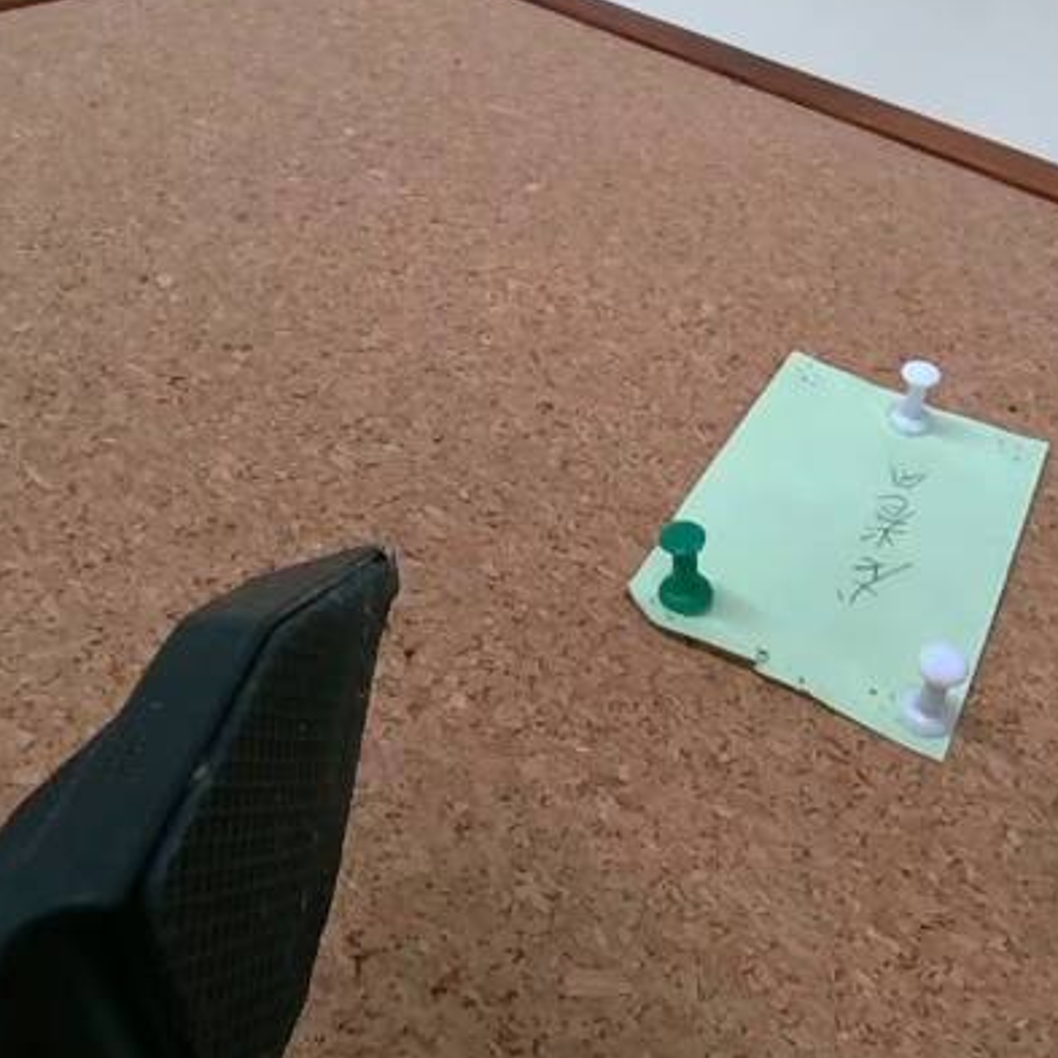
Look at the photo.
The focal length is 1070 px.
what is distance of the green note at (849, 547) to the camera
In cm, please. 16.9 centimeters
Ignore everything else; how wide is the green note at (849, 547) in cm? 5.1 centimeters
